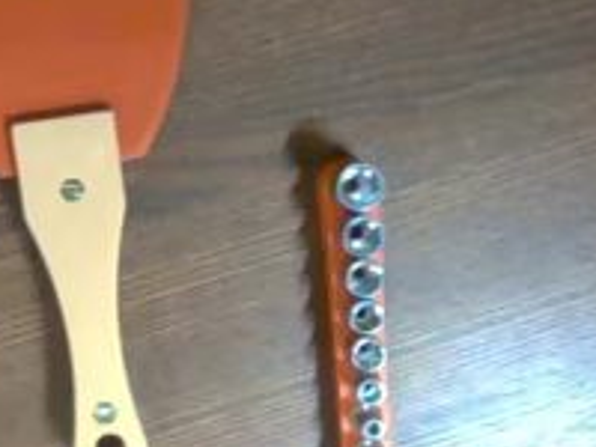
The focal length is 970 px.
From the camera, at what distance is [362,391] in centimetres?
34.1

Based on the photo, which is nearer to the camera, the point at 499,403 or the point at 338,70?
the point at 338,70

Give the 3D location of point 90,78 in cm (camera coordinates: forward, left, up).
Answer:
(31.4, 6.9, 4.8)

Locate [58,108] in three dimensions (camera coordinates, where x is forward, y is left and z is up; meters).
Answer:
(0.312, 0.079, 0.038)

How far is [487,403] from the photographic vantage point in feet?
1.216

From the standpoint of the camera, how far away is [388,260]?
0.356 m

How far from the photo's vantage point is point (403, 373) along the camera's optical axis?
0.362 meters

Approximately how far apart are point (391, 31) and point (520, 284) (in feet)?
0.331

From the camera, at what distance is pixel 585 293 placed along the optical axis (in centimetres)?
37.4

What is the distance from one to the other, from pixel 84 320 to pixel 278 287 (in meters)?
0.070

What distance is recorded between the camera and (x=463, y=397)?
36.8 cm

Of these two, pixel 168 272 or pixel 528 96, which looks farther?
pixel 528 96

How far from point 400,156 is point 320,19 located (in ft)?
0.182

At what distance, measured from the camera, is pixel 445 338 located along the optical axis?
0.364m

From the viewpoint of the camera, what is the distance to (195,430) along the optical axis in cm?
34.7

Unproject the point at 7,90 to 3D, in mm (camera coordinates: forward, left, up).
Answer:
(308, 96, 44)

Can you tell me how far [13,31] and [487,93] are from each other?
0.166m

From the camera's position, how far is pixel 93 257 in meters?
0.316

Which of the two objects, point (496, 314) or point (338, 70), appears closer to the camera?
point (338, 70)

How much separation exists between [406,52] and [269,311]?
4.02 inches

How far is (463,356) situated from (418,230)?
1.89 inches
